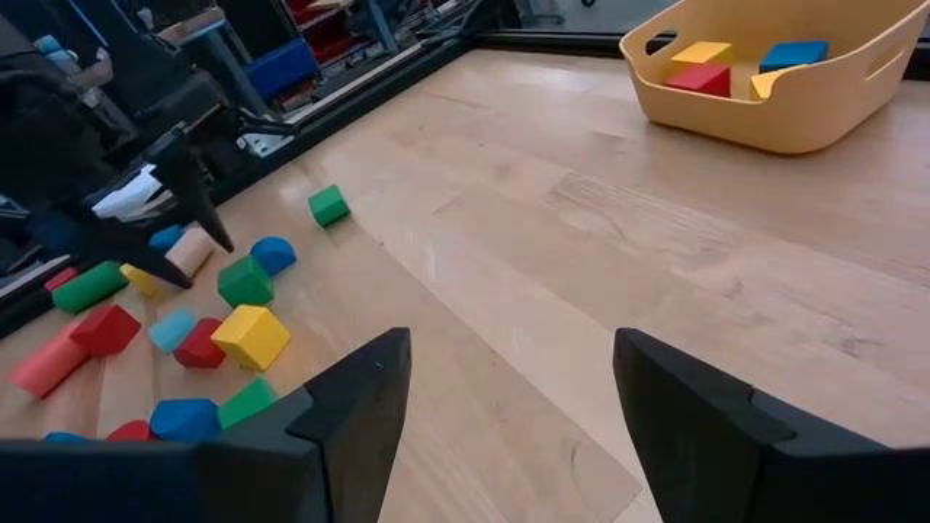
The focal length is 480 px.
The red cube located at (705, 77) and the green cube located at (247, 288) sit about 0.354 metres from each other.
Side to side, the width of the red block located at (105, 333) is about 0.041 metres.
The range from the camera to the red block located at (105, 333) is 0.387 metres.
